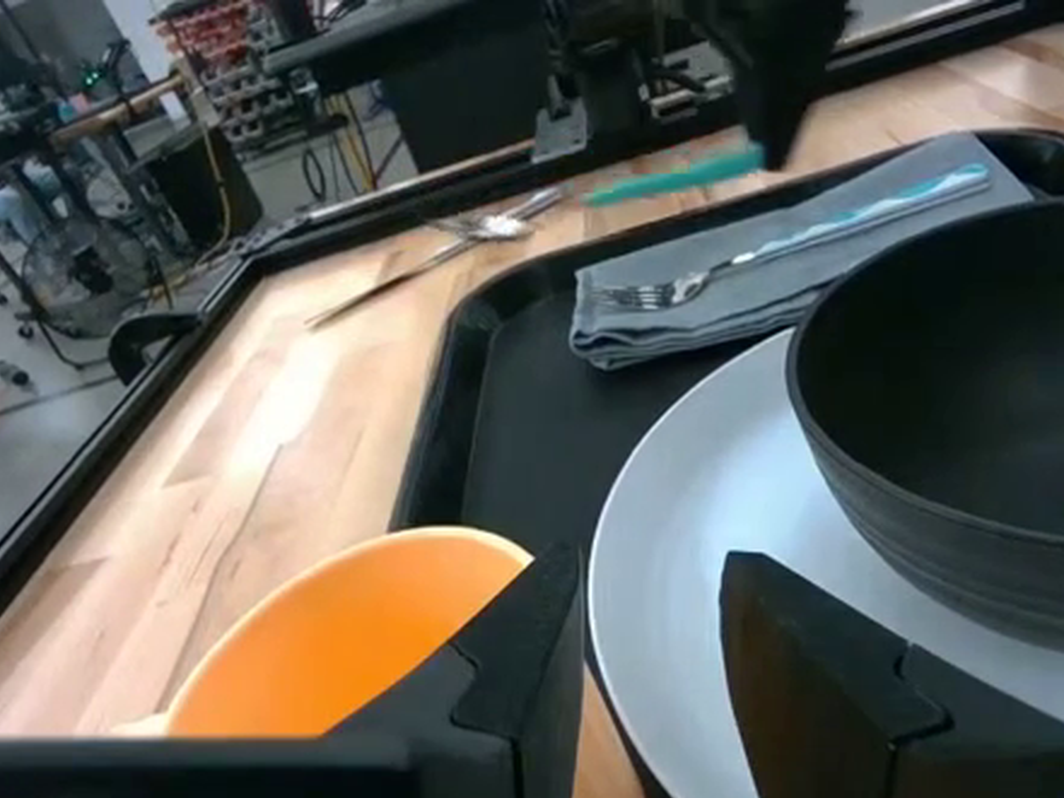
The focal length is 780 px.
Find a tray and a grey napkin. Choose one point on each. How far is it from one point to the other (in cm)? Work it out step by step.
Tray: pixel (534, 420), depth ~ 38.0 cm
Grey napkin: pixel (753, 300), depth ~ 38.5 cm
Gap in the image plane ~ 12.3 cm
Depth gap = 38.5 - 38.0 = 0.5 cm
Straight-line distance = sqrt(gap in the image plane**2 + depth gap**2) = sqrt(12.3**2 + 0.5**2) = 12.3 cm
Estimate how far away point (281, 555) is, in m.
0.36
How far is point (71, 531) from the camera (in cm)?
44.4
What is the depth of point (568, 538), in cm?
31.0
